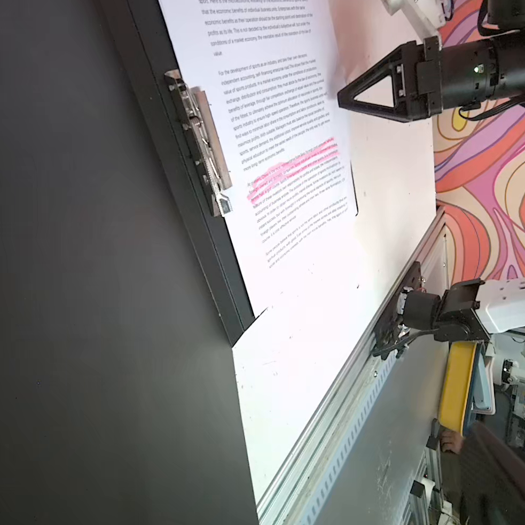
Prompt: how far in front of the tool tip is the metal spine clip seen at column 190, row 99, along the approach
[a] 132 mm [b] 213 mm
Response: b

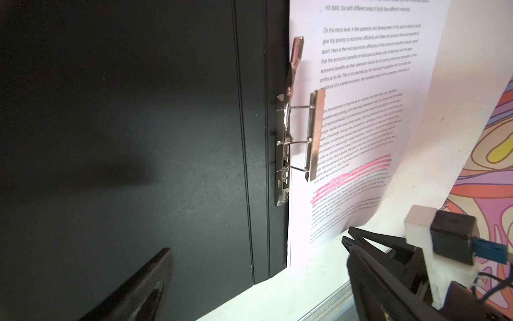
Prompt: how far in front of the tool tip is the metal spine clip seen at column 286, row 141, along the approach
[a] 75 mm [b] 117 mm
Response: a

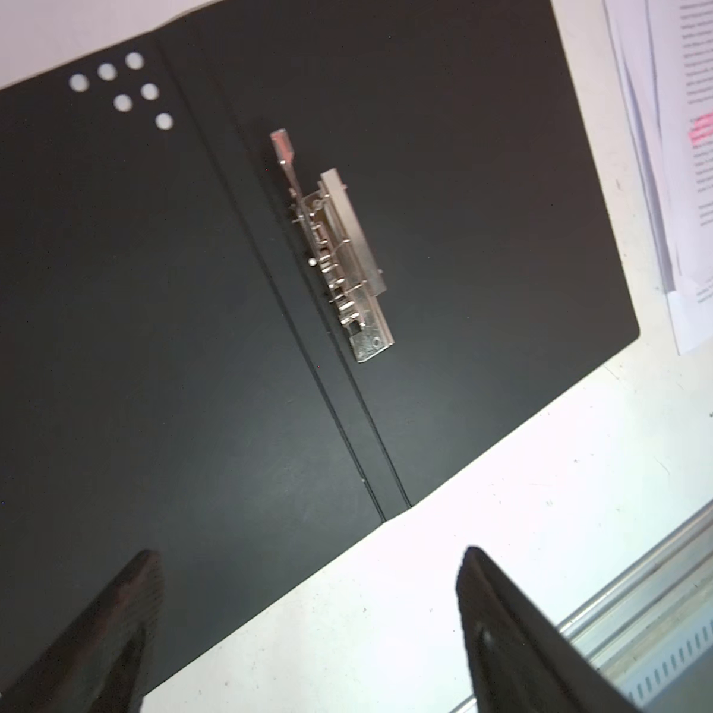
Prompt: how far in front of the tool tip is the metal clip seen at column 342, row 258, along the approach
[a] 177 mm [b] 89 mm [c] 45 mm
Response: a

